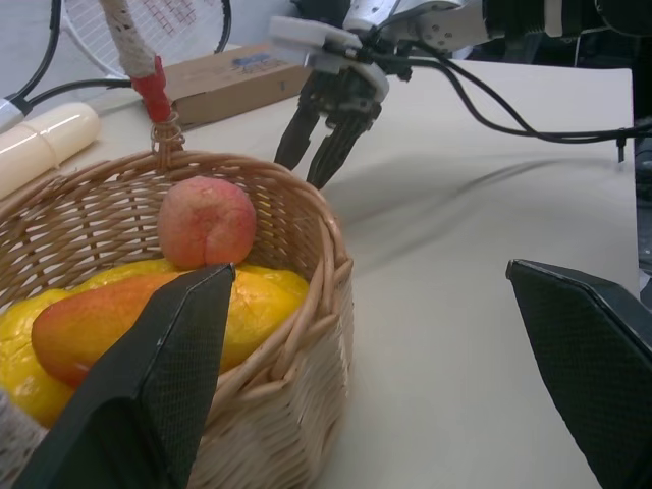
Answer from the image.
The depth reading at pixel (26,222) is 9.0 inches.
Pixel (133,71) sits 8.5 inches from the camera.
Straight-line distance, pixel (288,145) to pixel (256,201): 4.0 inches.
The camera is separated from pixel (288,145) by 13.5 inches.
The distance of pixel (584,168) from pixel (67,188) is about 17.0 inches.
